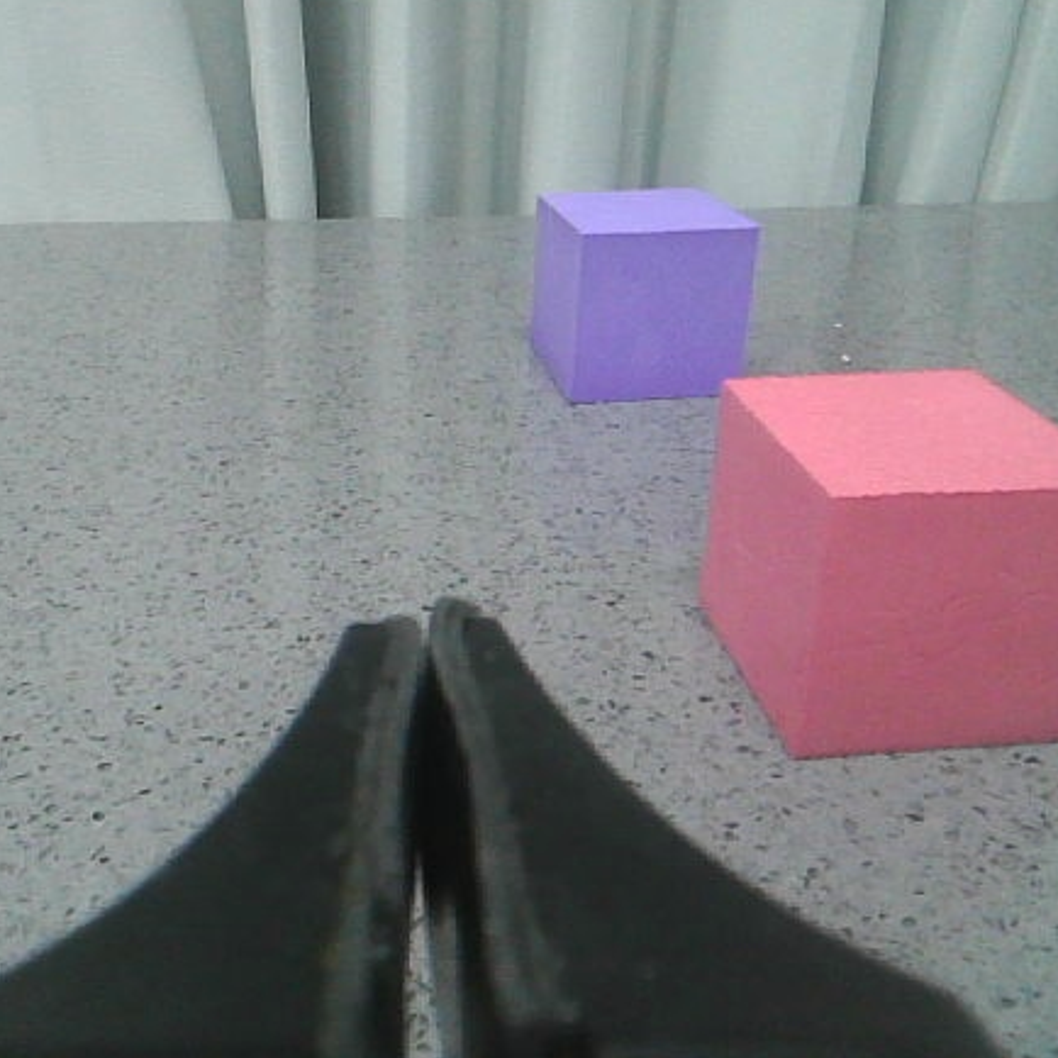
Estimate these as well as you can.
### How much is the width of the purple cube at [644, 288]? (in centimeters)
roughly 8.1 cm

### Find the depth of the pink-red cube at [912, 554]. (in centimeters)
roughly 22.3 cm

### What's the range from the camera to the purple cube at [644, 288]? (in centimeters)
roughly 39.4 cm

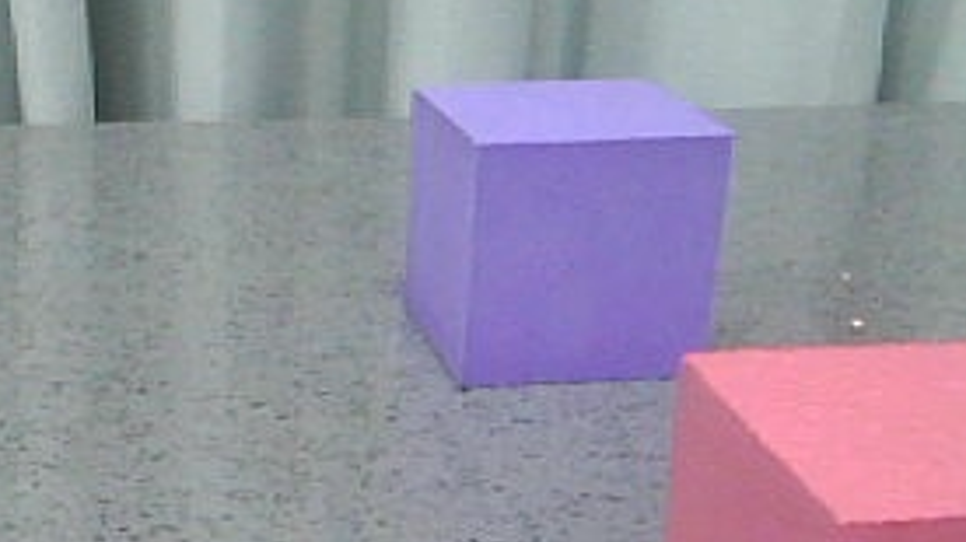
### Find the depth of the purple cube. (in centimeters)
roughly 39.3 cm

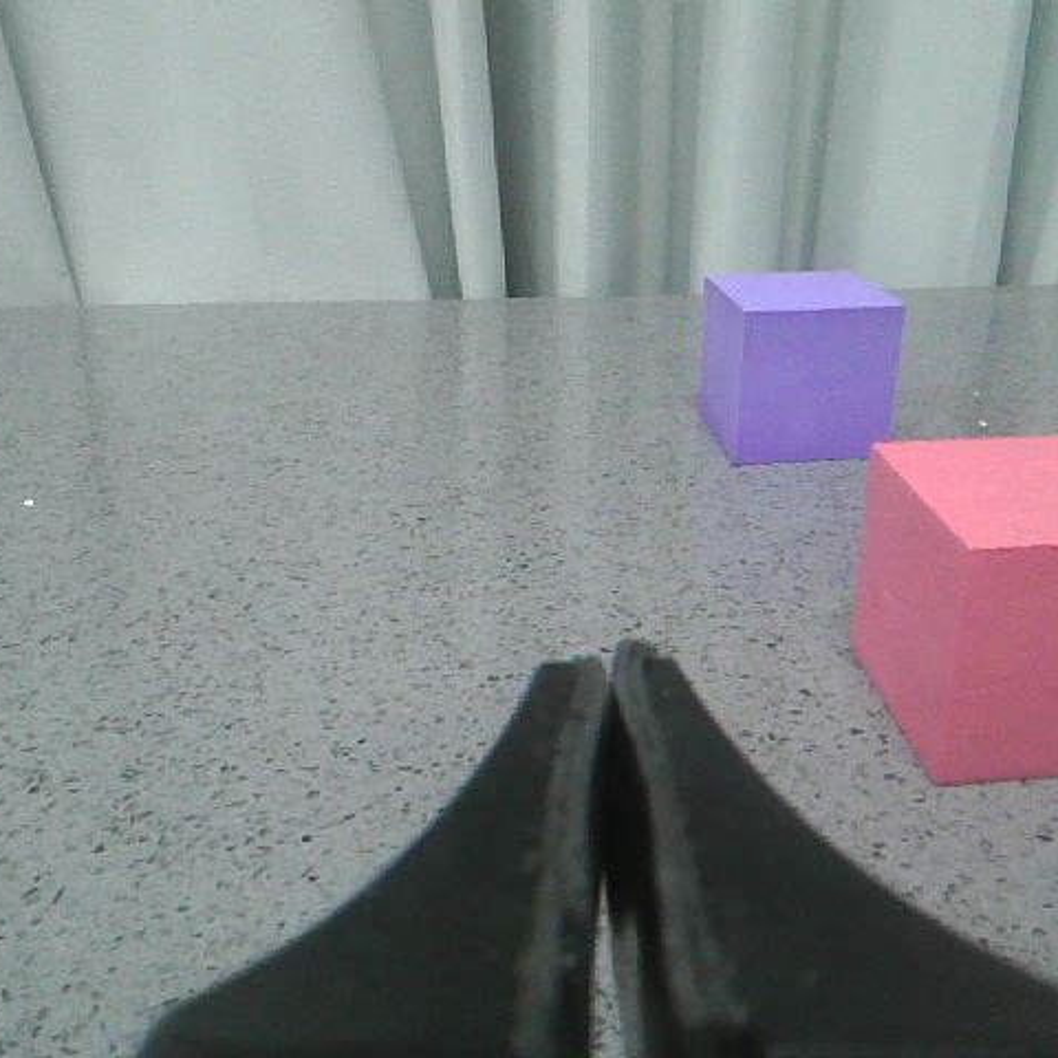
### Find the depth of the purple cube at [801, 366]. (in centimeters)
roughly 39.5 cm

